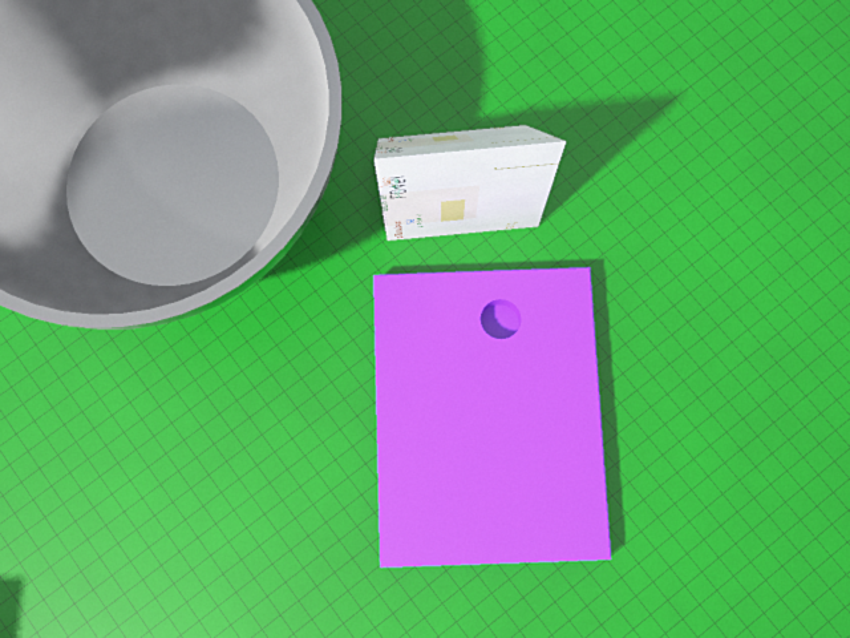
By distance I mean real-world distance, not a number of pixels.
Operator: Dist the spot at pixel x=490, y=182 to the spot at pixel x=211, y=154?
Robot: 0.12 meters
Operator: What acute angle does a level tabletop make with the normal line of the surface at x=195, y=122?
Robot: 90°
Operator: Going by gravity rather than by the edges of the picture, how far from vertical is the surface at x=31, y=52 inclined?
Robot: 23°
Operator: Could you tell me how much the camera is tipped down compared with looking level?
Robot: 77°
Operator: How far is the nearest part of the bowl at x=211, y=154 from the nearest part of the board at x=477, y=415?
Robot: 0.04 meters
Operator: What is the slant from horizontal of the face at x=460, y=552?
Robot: 0°
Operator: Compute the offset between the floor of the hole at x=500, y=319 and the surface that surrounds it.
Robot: 0.01 meters
